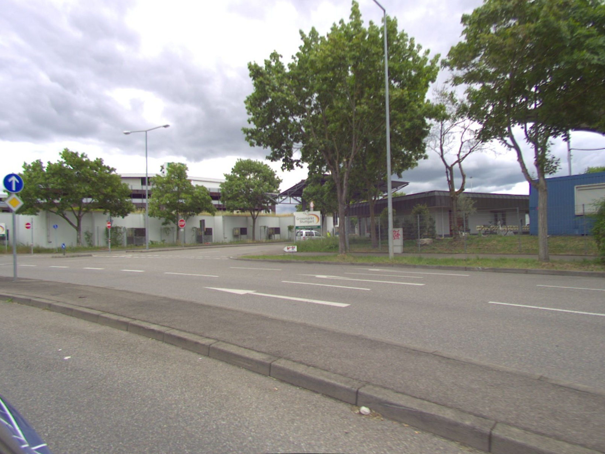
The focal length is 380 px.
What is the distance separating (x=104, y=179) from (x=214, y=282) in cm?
3536

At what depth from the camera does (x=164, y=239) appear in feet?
174

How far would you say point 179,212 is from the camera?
5417 cm

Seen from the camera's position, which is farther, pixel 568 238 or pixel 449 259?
pixel 568 238

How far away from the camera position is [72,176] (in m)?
38.7

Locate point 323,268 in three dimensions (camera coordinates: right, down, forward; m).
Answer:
(0.92, 1.77, 16.48)

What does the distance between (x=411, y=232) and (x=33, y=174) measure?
38656mm

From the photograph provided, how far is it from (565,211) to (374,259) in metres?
9.84

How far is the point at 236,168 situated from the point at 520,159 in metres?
50.2

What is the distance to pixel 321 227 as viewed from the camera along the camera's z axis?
29.3m

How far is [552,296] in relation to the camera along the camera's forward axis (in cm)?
754

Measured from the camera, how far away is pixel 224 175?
5853 cm

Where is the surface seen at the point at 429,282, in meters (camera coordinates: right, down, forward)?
(3.46, 1.47, 10.21)

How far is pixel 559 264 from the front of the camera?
12.8m

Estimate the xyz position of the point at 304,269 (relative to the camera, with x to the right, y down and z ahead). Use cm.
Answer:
(12, 177, 1621)

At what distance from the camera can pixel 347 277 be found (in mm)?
12064

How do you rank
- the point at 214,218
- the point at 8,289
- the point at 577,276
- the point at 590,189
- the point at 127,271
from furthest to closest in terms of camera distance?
the point at 214,218, the point at 590,189, the point at 127,271, the point at 577,276, the point at 8,289

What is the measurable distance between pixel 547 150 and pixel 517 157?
114cm

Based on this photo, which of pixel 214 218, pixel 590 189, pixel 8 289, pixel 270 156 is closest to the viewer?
pixel 8 289

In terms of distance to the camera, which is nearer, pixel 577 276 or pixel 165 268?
pixel 577 276

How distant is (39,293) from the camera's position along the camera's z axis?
929 centimetres

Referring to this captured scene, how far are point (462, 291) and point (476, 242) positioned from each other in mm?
14071
